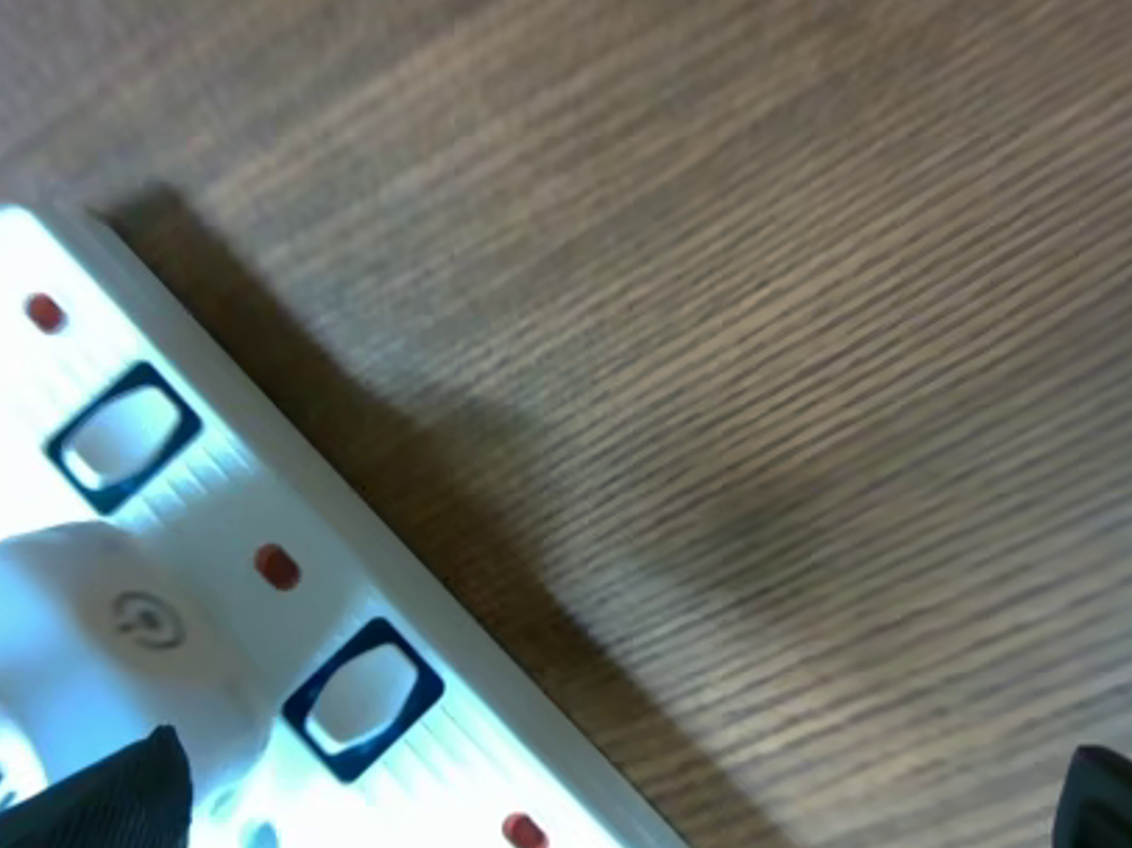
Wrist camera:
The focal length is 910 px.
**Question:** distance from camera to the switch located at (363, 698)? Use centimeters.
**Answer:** 13.4 centimeters.

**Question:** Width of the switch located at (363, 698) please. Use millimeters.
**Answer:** 11 millimeters.

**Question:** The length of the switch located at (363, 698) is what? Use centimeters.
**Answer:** 2.0 centimeters.

